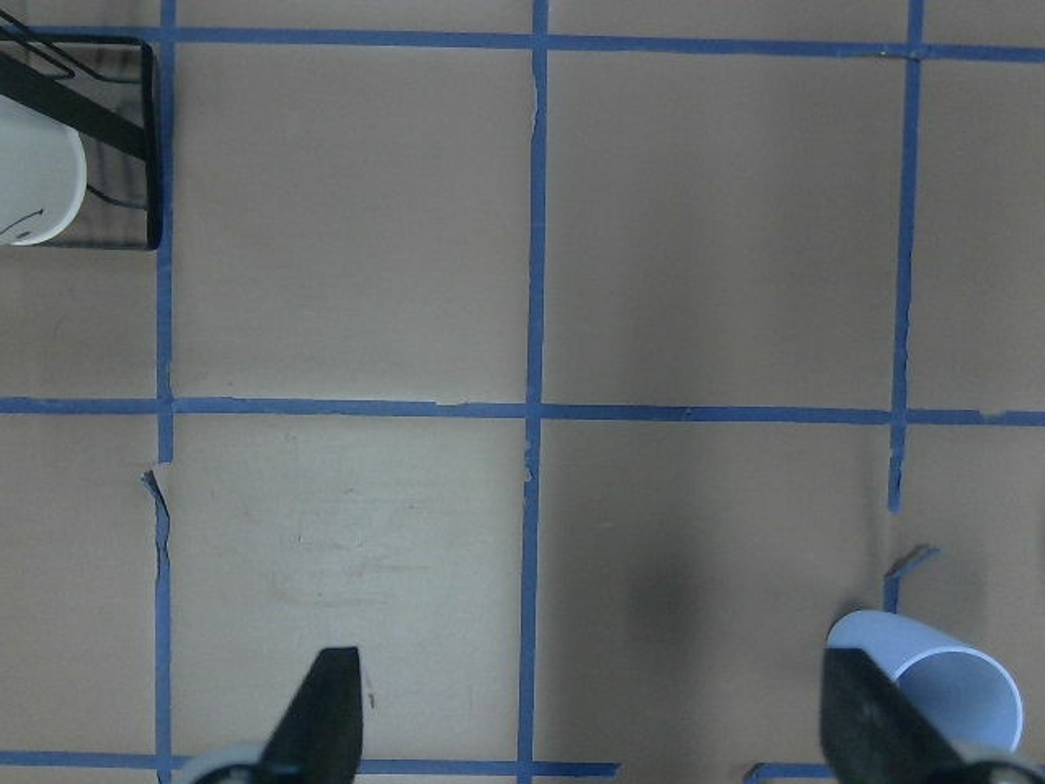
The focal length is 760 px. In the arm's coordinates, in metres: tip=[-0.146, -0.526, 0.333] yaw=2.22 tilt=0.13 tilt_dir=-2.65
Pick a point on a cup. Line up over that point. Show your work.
Cup: pixel (967, 694)
Where the gripper would land: (541, 488)
Offset right in the picture ≈ 0.242 m
Offset up in the picture ≈ -0.117 m
Picture right, in the arm's axes = (cos(yaw), sin(yaw)) = (cos(2.22), sin(2.22)) = (-0.605, 0.797)
Picture up, in the arm's axes = (-sin(yaw), cos(yaw)) = (-0.797, -0.605)
Move = offset right × picture right + offset up × picture up = 0.242 × (-0.605, 0.797) + (-0.117) × (-0.797, -0.605) = (-0.053, 0.264) m
New position = tip + move = (-0.146, -0.526) + (-0.053, 0.264) = (-0.199, -0.262) m
Distance to move = √((-0.053)² + 0.264²) = 0.269 m
Lined up before the move (within 0.02 m)? 0.269 ≥ 0.02, so no
